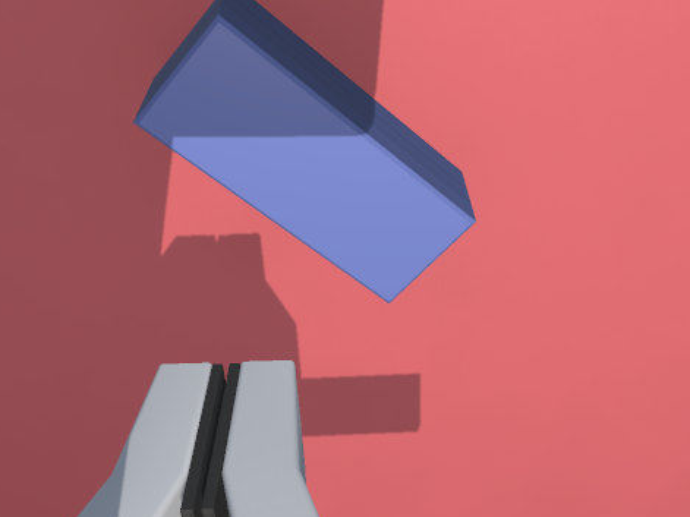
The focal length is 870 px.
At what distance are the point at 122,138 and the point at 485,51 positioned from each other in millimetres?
89

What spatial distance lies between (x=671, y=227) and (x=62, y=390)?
0.578 feet

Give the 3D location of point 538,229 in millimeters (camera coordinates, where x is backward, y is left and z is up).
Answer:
(-229, -51, 8)

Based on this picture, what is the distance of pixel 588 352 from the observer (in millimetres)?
251

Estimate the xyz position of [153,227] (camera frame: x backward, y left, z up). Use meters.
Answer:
(-0.227, 0.049, 0.008)

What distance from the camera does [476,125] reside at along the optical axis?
0.213m

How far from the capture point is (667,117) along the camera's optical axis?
0.212m

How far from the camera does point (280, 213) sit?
19.4 centimetres

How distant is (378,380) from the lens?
0.255 metres

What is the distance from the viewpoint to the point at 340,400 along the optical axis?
0.849 ft

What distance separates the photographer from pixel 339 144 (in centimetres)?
18.6

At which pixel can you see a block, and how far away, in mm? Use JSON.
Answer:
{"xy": [305, 145], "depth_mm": 186}

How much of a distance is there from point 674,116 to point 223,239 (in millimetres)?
118

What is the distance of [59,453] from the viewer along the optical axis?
0.268m

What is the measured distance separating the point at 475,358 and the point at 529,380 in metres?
0.019
